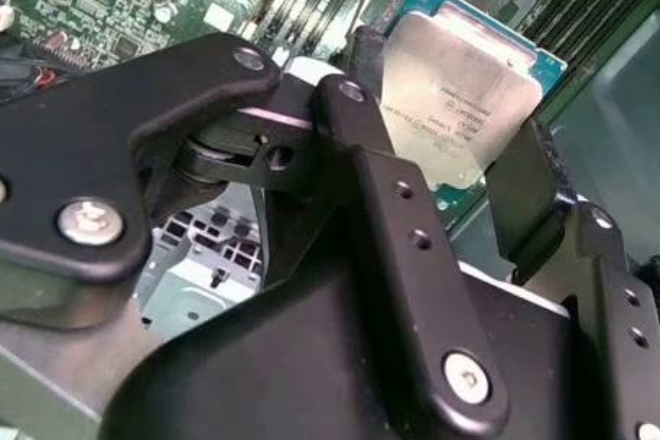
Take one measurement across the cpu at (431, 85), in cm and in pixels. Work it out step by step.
Physical span ≈ 4.2 cm
Opposite edges: (382, 54), (512, 136)
Span in pixels = √((512 − 382)² + (136 − 54)²) = 154 px
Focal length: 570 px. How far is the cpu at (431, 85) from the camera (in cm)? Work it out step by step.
Distance = focal length × physical span / span in pixels = 570 × 4.2 / 154 = 15.5 cm
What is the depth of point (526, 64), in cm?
14.8
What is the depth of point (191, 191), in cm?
10.1
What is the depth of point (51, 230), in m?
0.06
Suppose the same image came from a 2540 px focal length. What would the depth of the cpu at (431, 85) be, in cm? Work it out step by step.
Distance = focal length × physical span / span in pixels = 2540 × 4.2 / 154 = 69.3 cm
